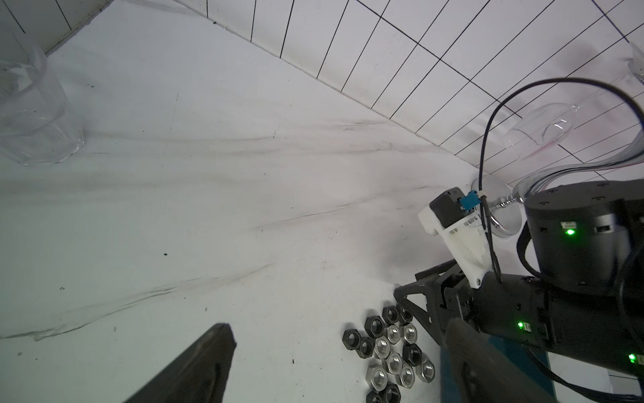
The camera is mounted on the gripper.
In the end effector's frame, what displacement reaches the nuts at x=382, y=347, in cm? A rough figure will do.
Measured from the fingertips in the gripper frame, the nuts at x=382, y=347 lies 7 cm right, 22 cm down and 13 cm forward.
